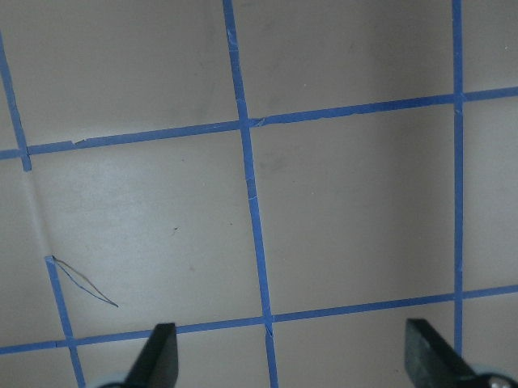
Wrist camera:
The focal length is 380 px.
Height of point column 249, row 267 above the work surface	0.00 m
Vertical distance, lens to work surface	0.42 m
